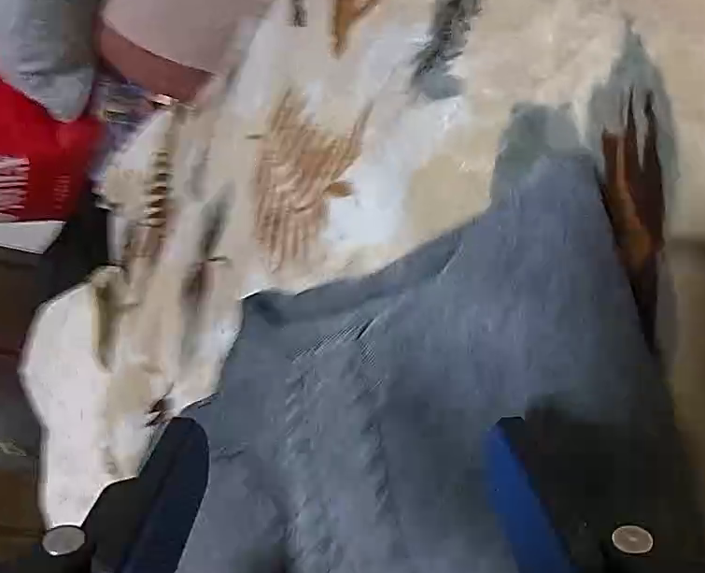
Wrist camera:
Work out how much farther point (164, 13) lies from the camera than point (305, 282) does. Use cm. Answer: 27.6cm
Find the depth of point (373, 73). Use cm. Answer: 29.6cm
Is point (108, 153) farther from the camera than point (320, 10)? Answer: Yes
